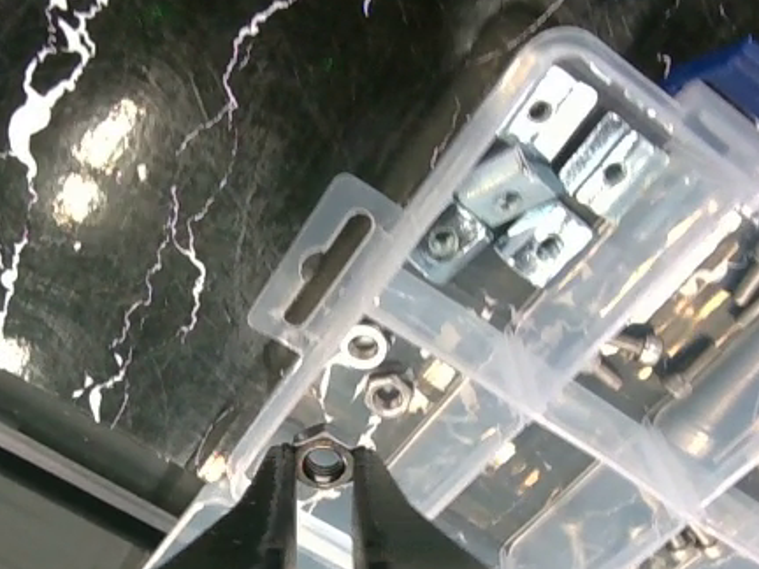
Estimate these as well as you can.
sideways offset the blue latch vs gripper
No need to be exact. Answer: 74 mm right.
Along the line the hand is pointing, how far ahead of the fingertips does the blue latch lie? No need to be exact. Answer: 37 mm.
